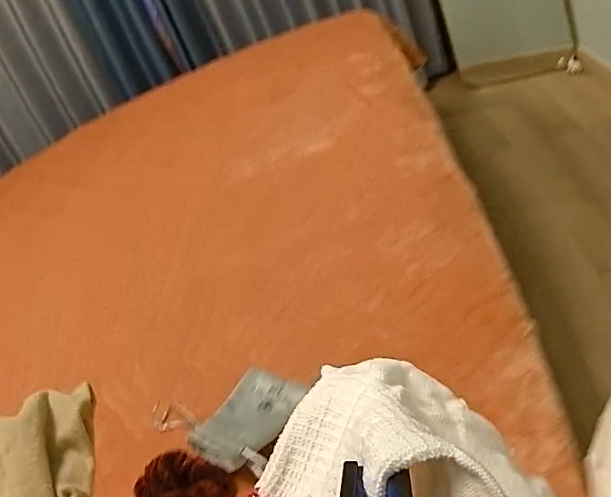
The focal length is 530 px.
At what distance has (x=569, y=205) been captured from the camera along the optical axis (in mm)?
1206

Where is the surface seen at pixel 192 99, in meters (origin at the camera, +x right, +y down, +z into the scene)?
(-0.281, -0.371, 1.250)

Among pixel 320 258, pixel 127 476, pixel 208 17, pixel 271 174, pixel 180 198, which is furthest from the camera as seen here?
pixel 208 17

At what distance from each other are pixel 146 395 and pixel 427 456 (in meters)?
0.443

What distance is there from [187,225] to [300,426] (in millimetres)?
618

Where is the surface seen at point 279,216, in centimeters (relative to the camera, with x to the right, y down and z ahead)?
(-3.3, -4.0, 64.9)

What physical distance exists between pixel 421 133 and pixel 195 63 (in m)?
1.481

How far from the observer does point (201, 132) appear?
1.019 m

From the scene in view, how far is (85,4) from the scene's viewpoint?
1.749 meters

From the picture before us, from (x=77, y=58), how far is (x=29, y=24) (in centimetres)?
27.5

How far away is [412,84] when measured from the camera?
879 millimetres

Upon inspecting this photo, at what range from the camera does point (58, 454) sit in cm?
15.8

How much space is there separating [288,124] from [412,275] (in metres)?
0.477

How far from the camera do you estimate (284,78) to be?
109.6cm

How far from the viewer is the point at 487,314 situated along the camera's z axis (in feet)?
1.368

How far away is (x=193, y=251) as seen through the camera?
0.669 metres

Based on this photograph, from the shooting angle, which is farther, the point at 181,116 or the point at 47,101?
the point at 47,101

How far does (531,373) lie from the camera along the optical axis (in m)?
0.364

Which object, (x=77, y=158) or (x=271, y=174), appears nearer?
(x=271, y=174)

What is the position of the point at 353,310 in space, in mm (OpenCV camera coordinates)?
(43, 56, 473)

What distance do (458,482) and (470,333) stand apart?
0.300m

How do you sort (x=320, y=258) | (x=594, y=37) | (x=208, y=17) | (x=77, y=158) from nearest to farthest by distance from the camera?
(x=320, y=258)
(x=77, y=158)
(x=594, y=37)
(x=208, y=17)

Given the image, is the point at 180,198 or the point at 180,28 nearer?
the point at 180,198
